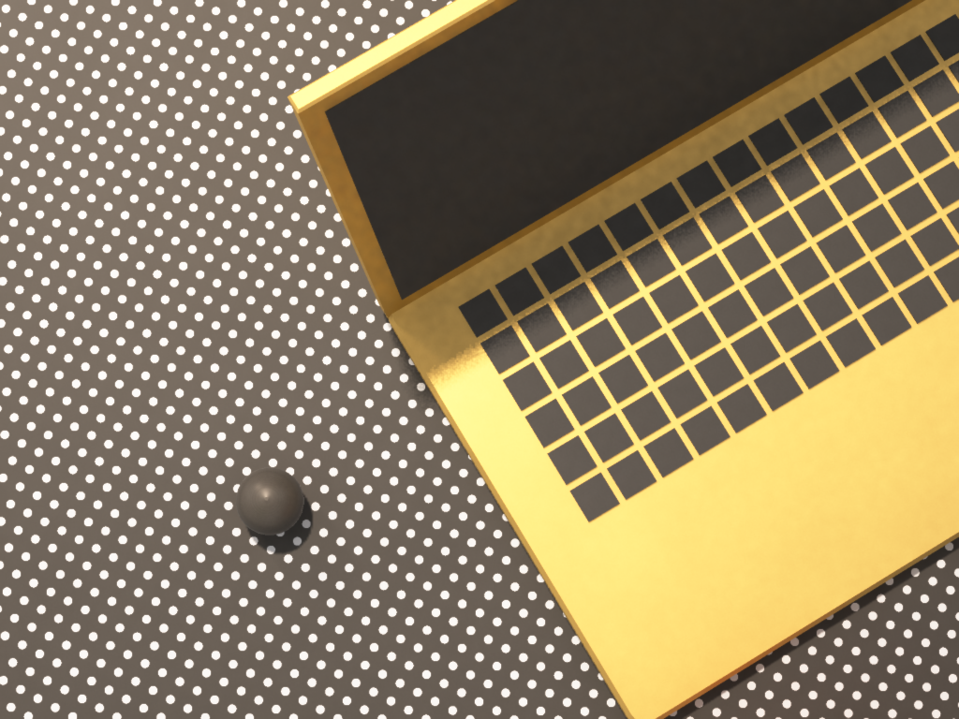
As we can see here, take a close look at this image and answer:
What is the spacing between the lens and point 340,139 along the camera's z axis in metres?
0.70

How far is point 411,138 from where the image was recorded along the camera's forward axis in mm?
732

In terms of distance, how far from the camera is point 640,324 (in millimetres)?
857

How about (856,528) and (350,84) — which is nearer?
(350,84)

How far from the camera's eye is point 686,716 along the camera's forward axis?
2.777ft

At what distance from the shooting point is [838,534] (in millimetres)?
846

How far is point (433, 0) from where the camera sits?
35.07 inches

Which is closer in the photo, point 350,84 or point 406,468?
point 350,84

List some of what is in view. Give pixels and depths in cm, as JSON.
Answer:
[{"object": "laptop", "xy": [674, 298], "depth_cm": 85.9}]

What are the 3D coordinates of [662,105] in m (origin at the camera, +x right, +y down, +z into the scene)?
(0.078, -0.108, 0.825)

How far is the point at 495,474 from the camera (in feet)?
2.78

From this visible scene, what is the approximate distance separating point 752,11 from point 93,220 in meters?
0.31

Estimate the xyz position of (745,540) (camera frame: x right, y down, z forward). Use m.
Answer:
(0.116, 0.079, 0.845)

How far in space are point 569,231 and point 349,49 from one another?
13.3cm

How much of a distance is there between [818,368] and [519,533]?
15.1cm

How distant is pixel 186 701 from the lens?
33.27 inches

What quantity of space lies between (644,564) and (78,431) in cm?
25.8
